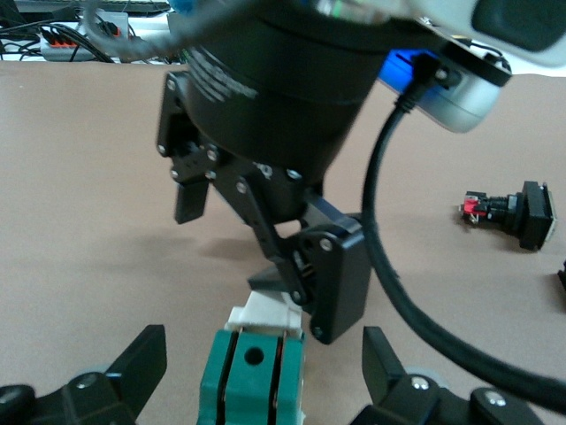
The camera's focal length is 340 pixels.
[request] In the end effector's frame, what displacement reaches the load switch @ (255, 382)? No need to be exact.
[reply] left by 0cm, then down by 0cm, then back by 2cm
